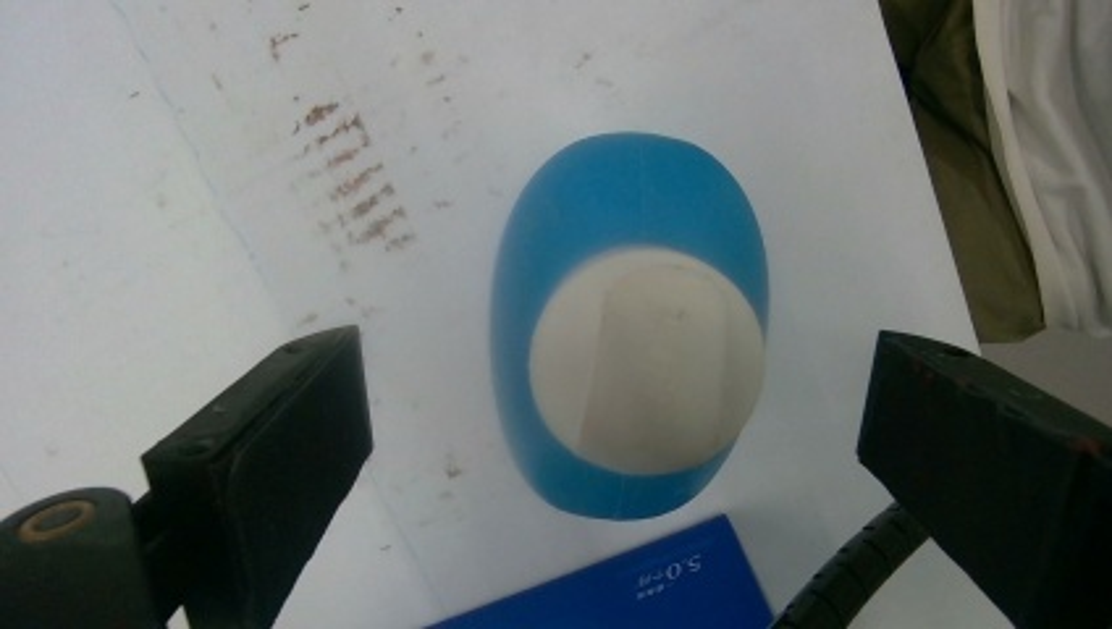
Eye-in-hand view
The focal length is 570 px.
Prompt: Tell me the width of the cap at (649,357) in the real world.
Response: Somewhere near 3.2 centimetres.

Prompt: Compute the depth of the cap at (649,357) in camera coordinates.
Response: 7.2 centimetres.

